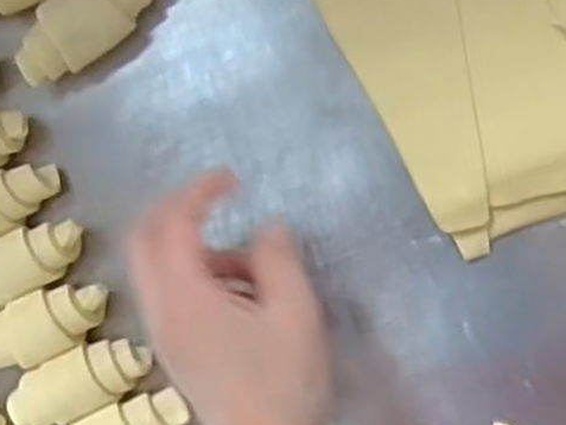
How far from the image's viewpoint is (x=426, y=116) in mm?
443

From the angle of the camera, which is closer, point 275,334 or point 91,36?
point 275,334

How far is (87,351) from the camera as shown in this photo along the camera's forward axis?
1.552 feet

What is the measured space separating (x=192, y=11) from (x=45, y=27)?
75 mm

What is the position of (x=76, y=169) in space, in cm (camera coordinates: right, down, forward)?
(-10.9, -2.3, 49.2)

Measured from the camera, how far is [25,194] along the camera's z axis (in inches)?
18.93

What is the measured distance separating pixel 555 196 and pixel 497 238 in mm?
36

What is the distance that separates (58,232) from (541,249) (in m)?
0.246

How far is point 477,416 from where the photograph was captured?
1.516 feet

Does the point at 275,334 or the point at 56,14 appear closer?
the point at 275,334

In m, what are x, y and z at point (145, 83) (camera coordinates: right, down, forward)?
(-0.071, -0.067, 0.482)

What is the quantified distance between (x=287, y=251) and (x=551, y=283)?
5.75 inches

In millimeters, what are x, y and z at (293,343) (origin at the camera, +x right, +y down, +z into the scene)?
(5, 53, 367)

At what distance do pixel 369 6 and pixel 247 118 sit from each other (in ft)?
0.279

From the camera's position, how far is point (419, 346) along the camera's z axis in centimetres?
46.7

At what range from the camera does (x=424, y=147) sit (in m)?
0.444

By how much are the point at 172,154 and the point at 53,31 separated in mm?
84

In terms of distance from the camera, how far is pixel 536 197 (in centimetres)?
44.4

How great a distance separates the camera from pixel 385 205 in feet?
1.520

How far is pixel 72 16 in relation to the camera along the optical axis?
0.458m

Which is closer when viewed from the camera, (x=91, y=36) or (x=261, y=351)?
(x=261, y=351)
